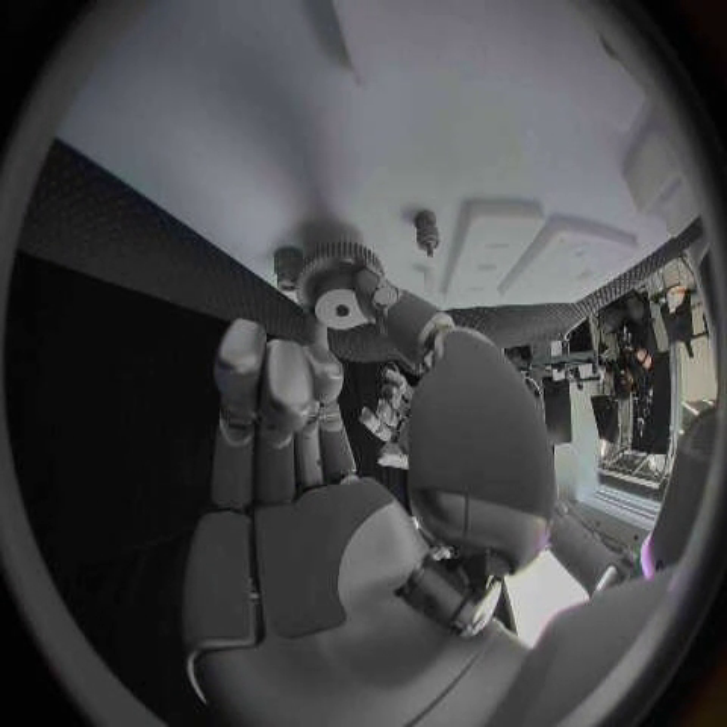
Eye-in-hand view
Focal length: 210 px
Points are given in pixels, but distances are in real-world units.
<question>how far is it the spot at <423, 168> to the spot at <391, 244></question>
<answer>0.057 m.</answer>
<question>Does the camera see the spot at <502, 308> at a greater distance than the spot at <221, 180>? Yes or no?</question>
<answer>Yes.</answer>
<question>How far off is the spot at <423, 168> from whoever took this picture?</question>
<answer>0.077 m.</answer>
